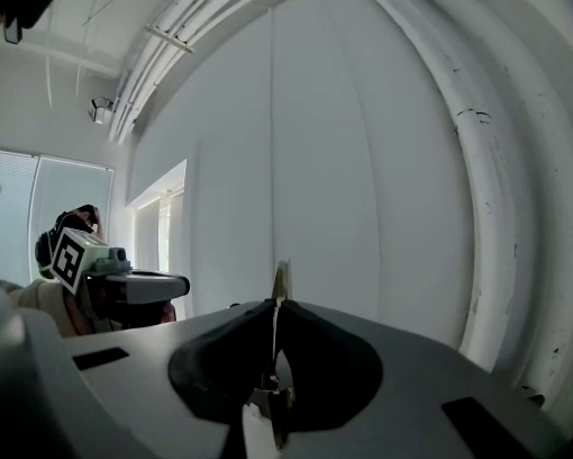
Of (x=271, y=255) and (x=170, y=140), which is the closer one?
(x=271, y=255)

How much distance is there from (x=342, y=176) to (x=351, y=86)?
288 mm

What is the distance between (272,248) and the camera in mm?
518

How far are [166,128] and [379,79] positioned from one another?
1566 mm

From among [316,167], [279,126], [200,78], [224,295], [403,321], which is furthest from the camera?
[200,78]

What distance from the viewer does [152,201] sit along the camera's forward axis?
1.518 metres

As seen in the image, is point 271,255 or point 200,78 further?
point 200,78

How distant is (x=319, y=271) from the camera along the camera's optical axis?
0.441 meters

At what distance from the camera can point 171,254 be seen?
1.184m

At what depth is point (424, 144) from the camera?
30.4 cm

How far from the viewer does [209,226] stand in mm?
683

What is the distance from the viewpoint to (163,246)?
1.294 m

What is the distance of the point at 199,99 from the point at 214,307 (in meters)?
1.217

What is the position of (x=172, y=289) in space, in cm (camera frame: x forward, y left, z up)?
(18.8, 14.6, -8.0)

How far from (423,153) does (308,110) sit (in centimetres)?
35.2

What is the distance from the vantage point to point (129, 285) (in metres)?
0.155

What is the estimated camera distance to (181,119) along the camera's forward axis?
0.952 metres

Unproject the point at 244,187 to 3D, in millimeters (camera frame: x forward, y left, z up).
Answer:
(585, 152, 151)

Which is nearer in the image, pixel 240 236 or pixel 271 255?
pixel 271 255

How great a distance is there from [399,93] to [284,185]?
415 millimetres

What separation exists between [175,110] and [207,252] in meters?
1.283

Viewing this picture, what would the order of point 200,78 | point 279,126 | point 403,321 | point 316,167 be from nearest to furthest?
1. point 403,321
2. point 316,167
3. point 279,126
4. point 200,78

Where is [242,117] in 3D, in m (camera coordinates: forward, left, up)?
(0.610, 0.185, 0.469)
